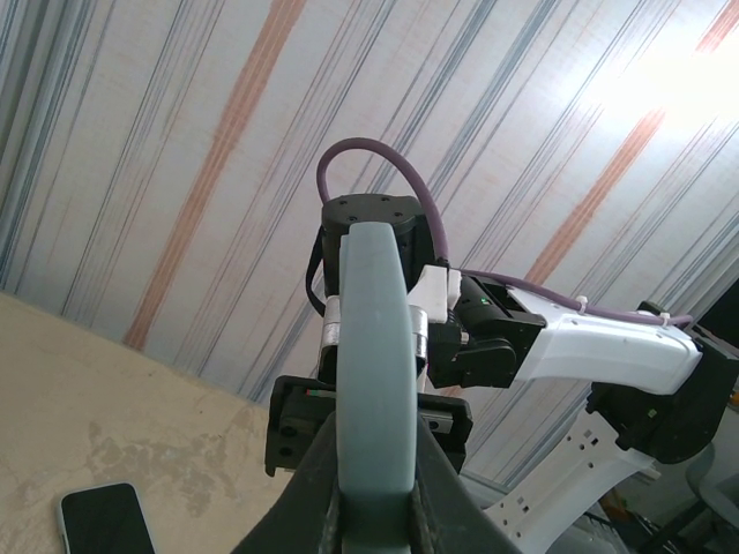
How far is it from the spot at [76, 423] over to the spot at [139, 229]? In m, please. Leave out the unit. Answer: 0.289
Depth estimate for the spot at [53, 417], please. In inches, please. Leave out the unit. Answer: 20.4
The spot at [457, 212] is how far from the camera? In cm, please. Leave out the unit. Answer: 69.4
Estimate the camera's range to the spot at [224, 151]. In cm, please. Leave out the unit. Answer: 64.8
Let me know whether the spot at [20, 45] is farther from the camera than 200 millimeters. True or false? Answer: true
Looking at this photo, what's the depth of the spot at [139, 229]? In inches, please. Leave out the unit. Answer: 26.8
